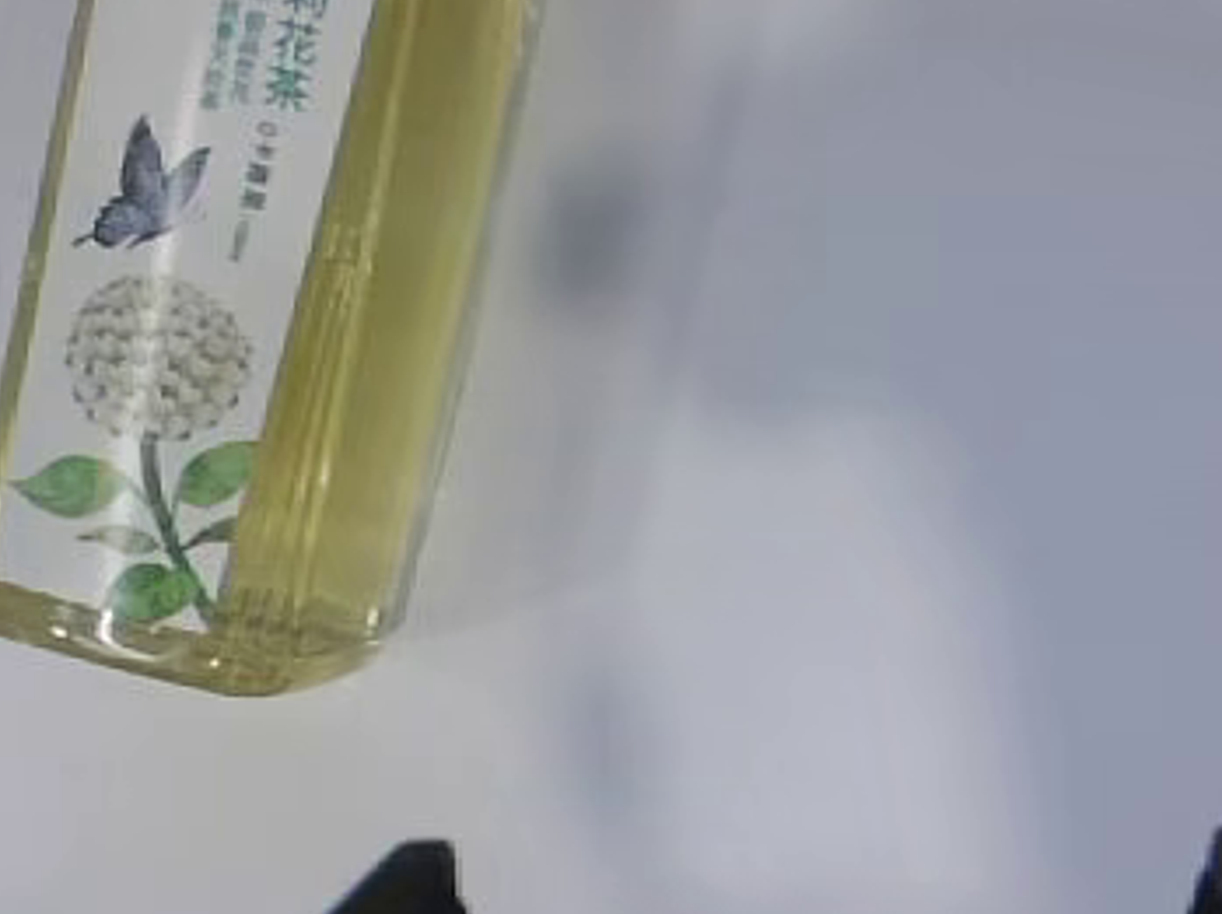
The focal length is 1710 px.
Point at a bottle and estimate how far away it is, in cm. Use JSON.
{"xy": [232, 379], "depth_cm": 26.2}
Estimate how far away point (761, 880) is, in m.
0.322
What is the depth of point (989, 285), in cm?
31.3
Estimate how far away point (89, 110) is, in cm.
26.3
